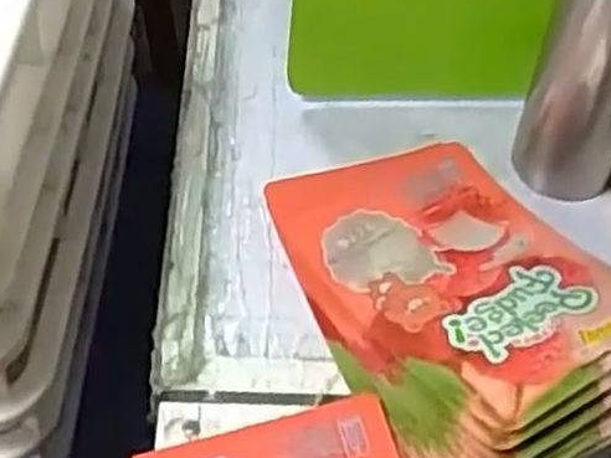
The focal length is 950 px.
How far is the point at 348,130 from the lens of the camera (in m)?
0.781

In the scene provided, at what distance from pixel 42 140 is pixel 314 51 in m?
0.260

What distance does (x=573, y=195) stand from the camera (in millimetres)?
749

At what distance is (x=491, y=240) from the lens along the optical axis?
2.194ft

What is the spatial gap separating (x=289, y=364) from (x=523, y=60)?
33.7 centimetres

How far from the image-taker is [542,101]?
710 mm

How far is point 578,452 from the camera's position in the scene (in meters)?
0.546

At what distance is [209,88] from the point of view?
0.792m

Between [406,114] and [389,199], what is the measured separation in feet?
0.417

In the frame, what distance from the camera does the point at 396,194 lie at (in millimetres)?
694

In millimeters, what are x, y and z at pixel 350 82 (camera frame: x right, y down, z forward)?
(38, -125, 797)

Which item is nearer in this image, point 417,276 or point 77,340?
point 417,276

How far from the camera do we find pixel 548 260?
0.651 meters

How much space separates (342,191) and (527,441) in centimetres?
24.3

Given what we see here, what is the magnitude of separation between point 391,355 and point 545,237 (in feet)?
0.491

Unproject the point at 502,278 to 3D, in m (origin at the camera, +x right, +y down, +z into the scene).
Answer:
(0.129, 0.031, 0.641)

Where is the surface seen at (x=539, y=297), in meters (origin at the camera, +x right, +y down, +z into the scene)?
(0.148, 0.041, 0.621)

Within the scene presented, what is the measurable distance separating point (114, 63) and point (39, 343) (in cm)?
29.3

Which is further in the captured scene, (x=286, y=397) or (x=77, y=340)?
(x=77, y=340)

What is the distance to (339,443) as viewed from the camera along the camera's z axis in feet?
1.941
